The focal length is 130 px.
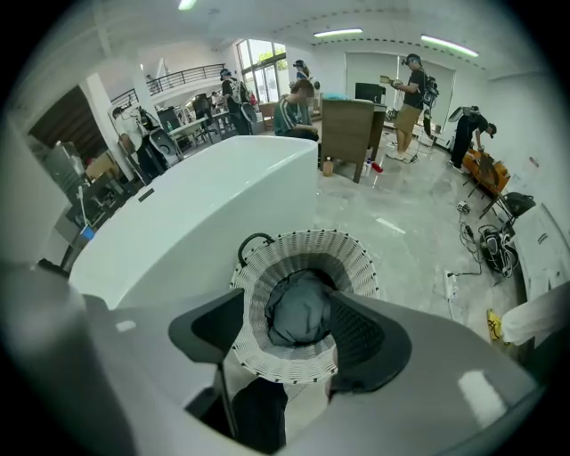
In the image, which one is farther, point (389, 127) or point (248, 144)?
point (389, 127)

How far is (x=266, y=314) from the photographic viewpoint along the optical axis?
461 mm

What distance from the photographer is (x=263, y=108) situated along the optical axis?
2753 mm

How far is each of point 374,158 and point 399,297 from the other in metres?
1.737

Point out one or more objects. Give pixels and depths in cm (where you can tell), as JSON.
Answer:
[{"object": "wooden cabinet", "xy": [346, 126], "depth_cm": 94.0}, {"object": "white bathtub", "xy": [195, 215]}, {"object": "dark grey cloth", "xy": [301, 307], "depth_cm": 42.6}, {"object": "white woven basket", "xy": [306, 249], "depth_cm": 47.8}]

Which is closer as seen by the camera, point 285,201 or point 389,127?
point 285,201

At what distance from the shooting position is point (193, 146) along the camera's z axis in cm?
235.9

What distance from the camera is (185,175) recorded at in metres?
0.673

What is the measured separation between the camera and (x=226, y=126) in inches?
91.97

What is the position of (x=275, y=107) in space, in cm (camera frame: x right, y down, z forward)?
(-13.6, -137.3, 125.4)

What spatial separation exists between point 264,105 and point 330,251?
12.870 ft

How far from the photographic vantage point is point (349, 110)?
838mm

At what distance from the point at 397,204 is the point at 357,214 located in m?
0.460

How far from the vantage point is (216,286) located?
381 millimetres

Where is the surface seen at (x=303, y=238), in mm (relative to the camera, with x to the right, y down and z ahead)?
(52, 40, 436)

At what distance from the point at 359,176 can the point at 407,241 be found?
2.466 ft

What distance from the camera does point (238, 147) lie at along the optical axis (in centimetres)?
81.7

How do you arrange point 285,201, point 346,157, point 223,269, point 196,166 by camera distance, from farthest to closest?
point 346,157 > point 196,166 > point 285,201 > point 223,269
